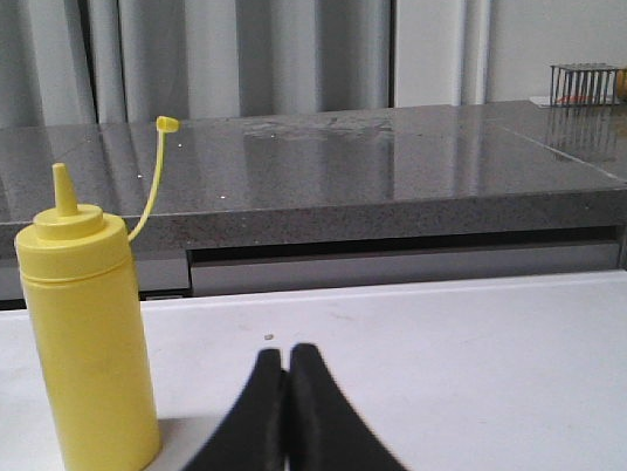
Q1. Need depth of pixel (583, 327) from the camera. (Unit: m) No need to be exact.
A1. 0.52 metres

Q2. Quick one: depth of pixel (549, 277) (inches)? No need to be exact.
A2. 25 inches

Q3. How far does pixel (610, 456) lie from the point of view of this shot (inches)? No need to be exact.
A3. 15 inches

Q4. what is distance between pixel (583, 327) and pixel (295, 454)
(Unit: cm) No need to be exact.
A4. 50 centimetres

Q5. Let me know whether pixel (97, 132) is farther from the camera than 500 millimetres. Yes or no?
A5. yes

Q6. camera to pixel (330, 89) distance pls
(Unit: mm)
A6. 1179 millimetres

